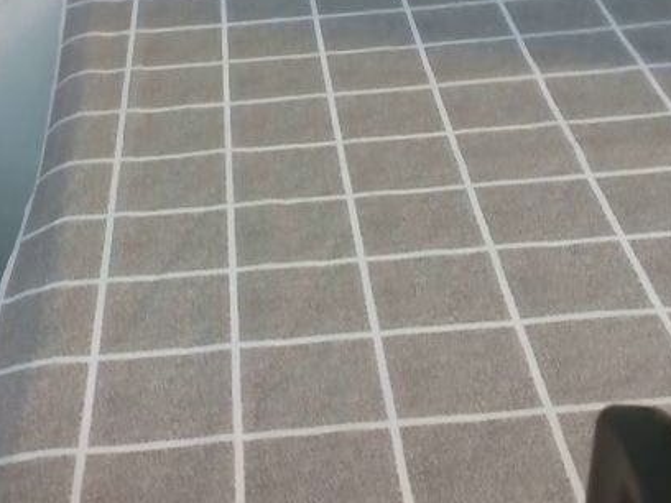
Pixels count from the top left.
farther from lens, the surface at (583, 22) or the surface at (83, 329): The surface at (583, 22).
measured distance the surface at (124, 278) to the surface at (481, 25): 0.246 meters.
the surface at (124, 278) range from camera: 0.370 meters.
lens-to-surface at (347, 446) distance: 0.307 meters.
the surface at (484, 106) depth estimate: 0.455 meters.
camera range to the surface at (522, 83): 0.469 meters.
estimated depth of the surface at (481, 25): 0.514 meters.
